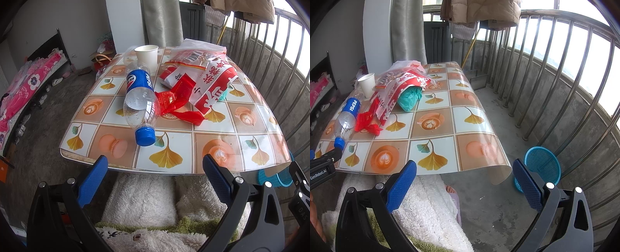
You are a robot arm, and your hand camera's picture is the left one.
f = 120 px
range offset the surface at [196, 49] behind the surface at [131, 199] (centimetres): 4
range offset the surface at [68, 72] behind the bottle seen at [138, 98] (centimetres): 141
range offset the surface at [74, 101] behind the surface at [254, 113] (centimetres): 88
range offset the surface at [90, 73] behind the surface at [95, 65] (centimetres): 35
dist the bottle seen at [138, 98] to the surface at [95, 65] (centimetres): 134
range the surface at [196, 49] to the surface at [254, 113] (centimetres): 22
